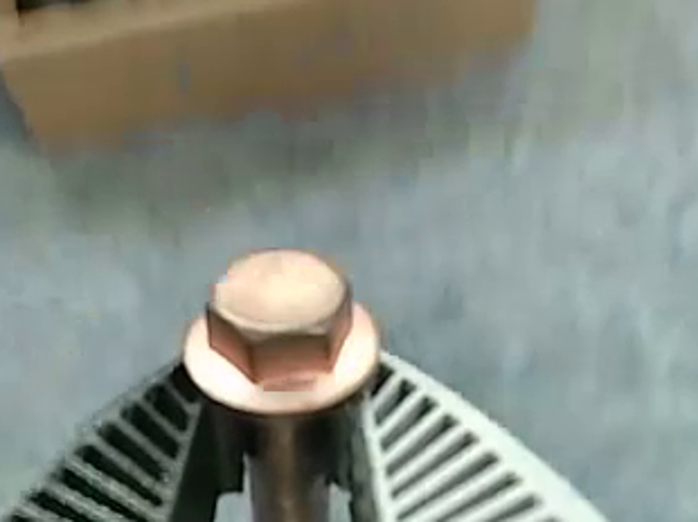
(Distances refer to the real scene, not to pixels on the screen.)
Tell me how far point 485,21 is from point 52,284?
0.145 metres

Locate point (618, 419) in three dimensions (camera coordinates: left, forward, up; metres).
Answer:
(-0.070, 0.269, -0.041)

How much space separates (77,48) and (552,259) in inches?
5.60

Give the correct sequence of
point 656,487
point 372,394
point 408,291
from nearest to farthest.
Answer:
point 372,394 < point 656,487 < point 408,291

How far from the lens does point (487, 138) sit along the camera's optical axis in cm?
30.7

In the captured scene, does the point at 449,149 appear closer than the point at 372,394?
No

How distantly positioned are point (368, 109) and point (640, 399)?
115mm

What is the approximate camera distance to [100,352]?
10.78 inches

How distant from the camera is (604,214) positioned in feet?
0.971

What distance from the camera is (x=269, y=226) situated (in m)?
0.292

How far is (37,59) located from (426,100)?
0.118m

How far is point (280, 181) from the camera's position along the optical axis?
0.298 meters

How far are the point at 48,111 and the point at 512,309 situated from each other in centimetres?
13.9

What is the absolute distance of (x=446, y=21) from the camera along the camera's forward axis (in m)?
0.289

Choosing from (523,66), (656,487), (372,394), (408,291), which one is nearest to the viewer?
(372,394)

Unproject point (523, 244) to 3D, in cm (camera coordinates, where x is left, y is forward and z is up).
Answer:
(-5.0, 29.2, 0.5)

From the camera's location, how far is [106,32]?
257mm

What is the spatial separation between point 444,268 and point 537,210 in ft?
0.110

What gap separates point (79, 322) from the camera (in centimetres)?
27.7

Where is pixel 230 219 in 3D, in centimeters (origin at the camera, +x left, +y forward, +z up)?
(3.4, 29.2, 1.2)

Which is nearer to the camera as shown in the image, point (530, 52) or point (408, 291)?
point (408, 291)

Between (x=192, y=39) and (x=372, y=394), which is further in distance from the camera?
(x=192, y=39)

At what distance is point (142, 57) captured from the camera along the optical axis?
26.7 centimetres
